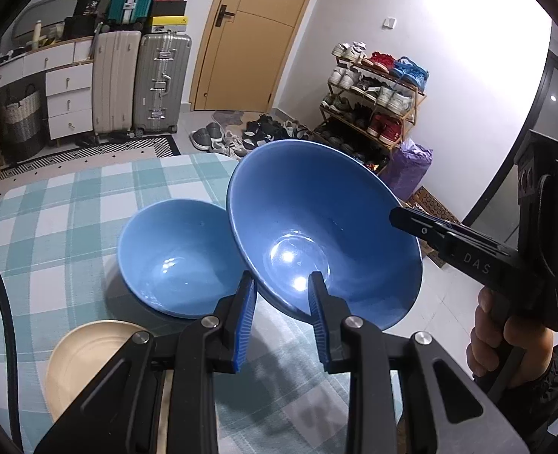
Input: What is the distance between the camera and the lifted blue bowl seen at 325,226, in m?
Output: 0.22
Input: Is the spot at pixel 247,69 further back in the scene than the spot at pixel 109,368? Reply YES or NO.
Output: YES.
Input: Compute the depth of the spot at pixel 156,211 in camera coordinates. Give it in m.
Output: 0.33
Input: Identify whichever of the spot at pixel 475,208 and the spot at pixel 284,45 lies farther from the camera.
Output: spot at pixel 284,45
